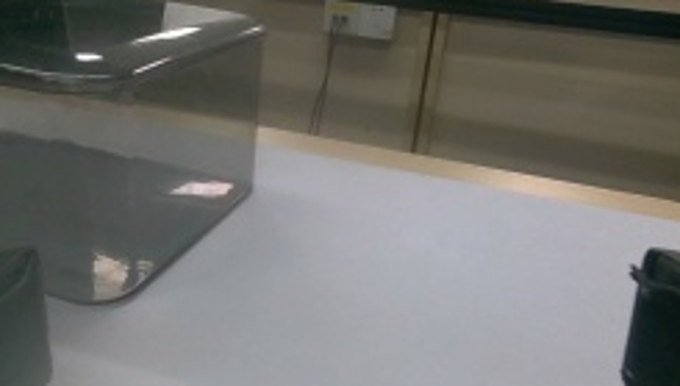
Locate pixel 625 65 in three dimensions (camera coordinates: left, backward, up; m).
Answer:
(-0.622, -1.407, 0.278)

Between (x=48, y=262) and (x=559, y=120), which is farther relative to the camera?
(x=559, y=120)

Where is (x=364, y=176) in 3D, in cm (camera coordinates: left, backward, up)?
(-1.6, -41.6, 1.1)

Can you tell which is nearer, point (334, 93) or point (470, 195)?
point (470, 195)

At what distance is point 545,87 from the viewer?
146.8 cm

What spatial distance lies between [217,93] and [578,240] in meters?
0.22

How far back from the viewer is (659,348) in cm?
8.5

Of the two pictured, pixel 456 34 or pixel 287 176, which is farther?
pixel 456 34

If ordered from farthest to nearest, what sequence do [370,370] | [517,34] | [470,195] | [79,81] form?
[517,34] → [470,195] → [370,370] → [79,81]

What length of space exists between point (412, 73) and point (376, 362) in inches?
52.65

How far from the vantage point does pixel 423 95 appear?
5.037 ft

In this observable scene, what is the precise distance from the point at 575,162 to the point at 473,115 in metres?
0.27

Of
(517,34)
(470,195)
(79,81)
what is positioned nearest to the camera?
(79,81)

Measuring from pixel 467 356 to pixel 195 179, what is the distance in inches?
5.90

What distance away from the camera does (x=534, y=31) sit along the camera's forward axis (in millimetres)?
1431

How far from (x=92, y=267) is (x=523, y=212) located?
0.848ft

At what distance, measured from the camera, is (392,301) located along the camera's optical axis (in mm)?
279

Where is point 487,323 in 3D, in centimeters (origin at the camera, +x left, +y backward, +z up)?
(-6.4, -27.0, -5.8)

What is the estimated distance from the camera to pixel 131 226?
0.807 feet

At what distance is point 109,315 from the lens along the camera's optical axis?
0.805ft

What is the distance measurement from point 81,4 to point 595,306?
0.31 meters

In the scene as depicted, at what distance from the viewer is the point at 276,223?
34.0cm

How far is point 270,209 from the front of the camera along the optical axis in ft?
1.16
